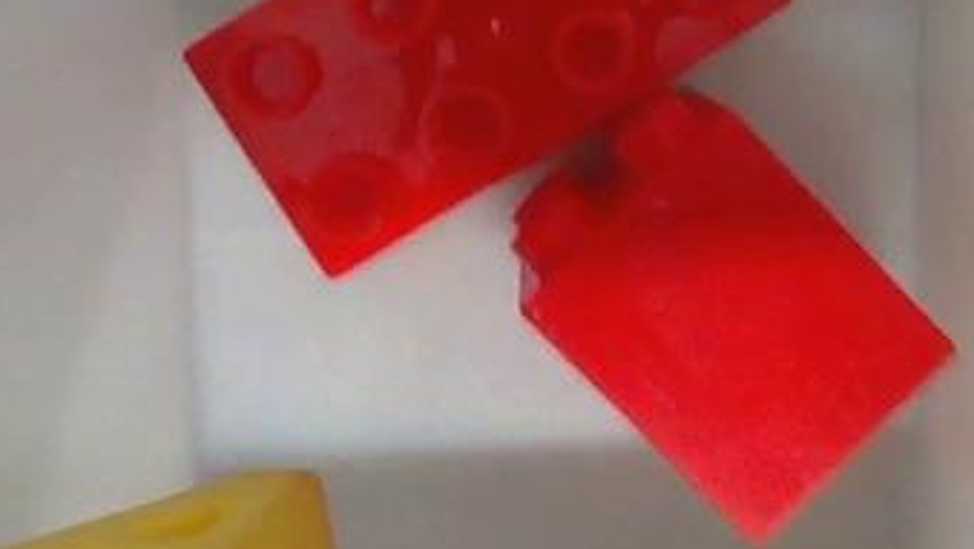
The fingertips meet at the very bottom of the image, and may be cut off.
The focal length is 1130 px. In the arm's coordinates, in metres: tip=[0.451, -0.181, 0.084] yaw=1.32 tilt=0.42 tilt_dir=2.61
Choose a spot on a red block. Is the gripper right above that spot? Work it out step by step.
Red block: at (690, 274)
Going straight down, the gripper lands at: (626, 426)
Offset right in the image ≈ 0.007 m
Offset up in the image ≈ 0.016 m
Image right, in the arm's axes = (cos(yaw), sin(yaw)) = (cos(1.32), sin(1.32)) = (0.248, 0.969)
Image up, in the arm's axes = (-sin(yaw), cos(yaw)) = (-0.969, 0.248)
Move = offset right · image right + offset up · image up = 0.007 · (0.248, 0.969) + 0.016 · (-0.969, 0.248) = (-0.014, 0.011) m
Goal = tip + move = (0.451, -0.181) + (-0.014, 0.011) = (0.437, -0.170) m
Distance to move = √((-0.014)² + 0.011²) = 0.018 m
Lined up (within 0.02 m)? 0.018 < 0.02, so yes
